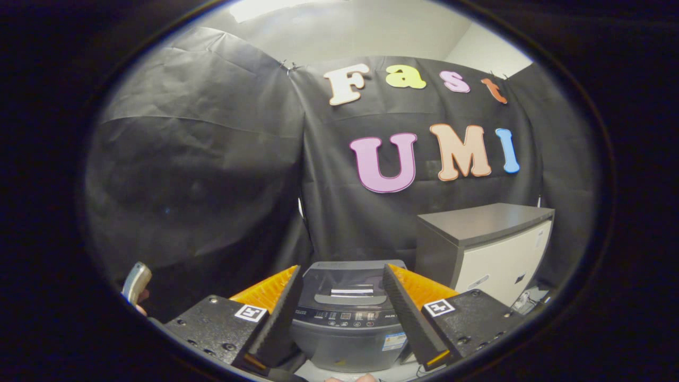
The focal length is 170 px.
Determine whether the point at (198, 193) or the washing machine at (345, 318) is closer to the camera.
point at (198, 193)

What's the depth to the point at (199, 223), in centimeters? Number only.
25.4

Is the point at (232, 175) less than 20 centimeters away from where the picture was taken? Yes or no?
No.

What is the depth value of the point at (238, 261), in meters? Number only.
0.359

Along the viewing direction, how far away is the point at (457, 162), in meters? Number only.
0.565

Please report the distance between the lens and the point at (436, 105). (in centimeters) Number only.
54.8

